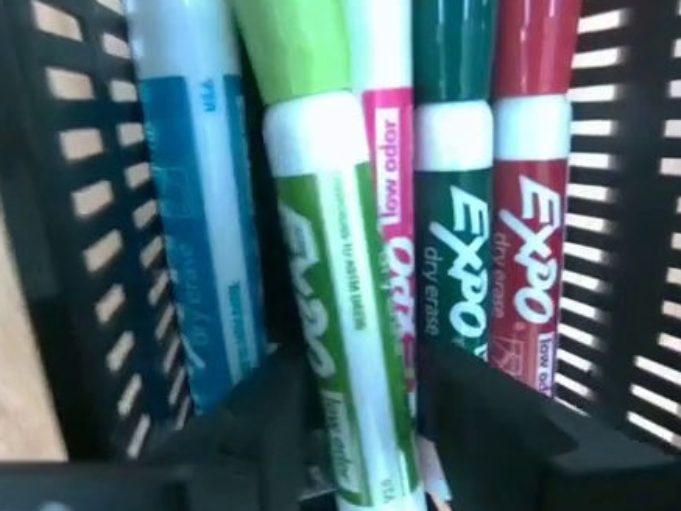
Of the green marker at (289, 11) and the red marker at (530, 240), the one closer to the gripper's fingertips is the red marker.
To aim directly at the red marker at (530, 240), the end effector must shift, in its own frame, up.
